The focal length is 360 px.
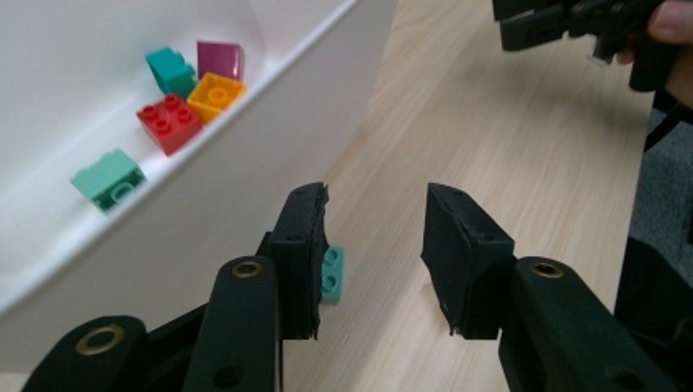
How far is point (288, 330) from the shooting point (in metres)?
0.08

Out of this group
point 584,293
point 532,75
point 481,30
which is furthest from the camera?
point 481,30

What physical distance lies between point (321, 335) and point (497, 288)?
0.15m

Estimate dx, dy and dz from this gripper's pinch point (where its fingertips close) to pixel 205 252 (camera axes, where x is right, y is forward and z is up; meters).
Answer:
(-0.063, 0.021, -0.015)

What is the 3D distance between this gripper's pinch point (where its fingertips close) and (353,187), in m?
0.15

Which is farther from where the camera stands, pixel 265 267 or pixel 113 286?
pixel 113 286

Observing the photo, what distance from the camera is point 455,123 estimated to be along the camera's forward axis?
30.8 centimetres

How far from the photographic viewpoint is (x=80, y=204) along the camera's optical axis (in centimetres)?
22.5

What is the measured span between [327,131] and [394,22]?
0.769 feet

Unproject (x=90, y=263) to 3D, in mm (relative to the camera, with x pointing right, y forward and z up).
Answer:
(-56, 78, -15)

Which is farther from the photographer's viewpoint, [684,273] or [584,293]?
[684,273]

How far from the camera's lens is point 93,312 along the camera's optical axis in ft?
0.30

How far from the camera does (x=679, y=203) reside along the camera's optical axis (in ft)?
3.72

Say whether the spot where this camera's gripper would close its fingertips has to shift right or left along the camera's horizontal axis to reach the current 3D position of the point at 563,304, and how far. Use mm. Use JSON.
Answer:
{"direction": "right", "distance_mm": 26}

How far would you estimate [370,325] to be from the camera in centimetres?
21.5

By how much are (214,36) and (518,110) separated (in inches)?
11.02

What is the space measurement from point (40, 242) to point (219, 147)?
0.619 ft

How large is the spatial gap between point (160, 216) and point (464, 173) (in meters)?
0.24

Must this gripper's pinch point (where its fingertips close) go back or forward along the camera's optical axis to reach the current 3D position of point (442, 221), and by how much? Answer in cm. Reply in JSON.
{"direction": "back", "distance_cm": 2.1}

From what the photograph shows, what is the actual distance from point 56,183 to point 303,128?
0.609ft

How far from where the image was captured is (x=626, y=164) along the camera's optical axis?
0.31 meters

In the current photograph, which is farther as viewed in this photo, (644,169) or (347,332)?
(644,169)

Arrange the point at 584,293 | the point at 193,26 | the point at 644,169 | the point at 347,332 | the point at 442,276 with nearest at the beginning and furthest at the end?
1. the point at 584,293
2. the point at 442,276
3. the point at 347,332
4. the point at 193,26
5. the point at 644,169

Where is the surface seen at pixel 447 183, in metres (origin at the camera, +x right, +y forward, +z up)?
(0.080, 0.275, 0.009)

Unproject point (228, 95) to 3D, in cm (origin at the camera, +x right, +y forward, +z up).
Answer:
(-8.7, 26.3, 7.4)

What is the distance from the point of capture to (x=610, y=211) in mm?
280

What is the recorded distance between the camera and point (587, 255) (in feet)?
0.85
